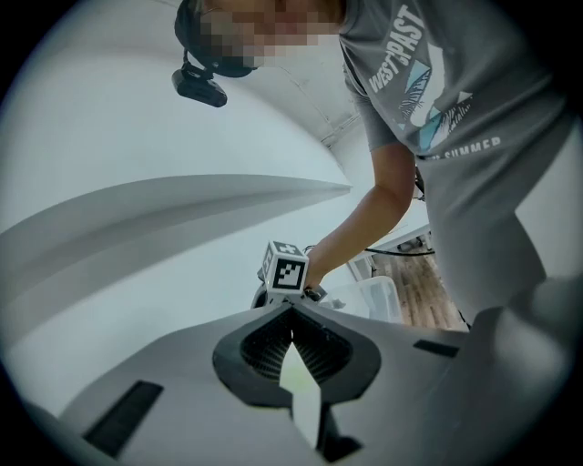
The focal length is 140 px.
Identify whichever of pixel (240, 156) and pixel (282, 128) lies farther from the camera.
Looks like pixel (282, 128).
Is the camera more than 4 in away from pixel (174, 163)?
yes
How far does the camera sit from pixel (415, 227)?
Estimated at 32.4 in.
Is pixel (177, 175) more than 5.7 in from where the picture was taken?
yes
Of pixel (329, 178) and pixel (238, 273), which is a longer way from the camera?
pixel (329, 178)
